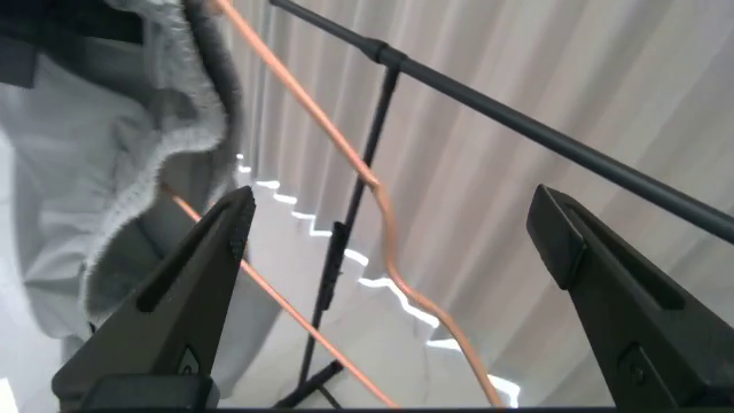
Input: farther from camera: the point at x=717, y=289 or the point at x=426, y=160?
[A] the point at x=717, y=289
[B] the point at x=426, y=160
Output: B
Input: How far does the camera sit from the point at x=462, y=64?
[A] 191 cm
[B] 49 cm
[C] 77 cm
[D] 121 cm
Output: D
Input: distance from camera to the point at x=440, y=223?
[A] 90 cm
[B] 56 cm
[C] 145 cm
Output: C
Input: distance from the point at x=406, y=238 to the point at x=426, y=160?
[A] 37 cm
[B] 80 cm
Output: A
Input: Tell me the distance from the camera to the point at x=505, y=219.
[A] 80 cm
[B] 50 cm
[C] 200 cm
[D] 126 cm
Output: D
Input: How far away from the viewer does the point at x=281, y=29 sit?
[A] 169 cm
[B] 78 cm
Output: A
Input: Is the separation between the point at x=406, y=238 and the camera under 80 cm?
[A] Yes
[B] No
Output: B
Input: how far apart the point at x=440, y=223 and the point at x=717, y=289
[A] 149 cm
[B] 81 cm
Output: B
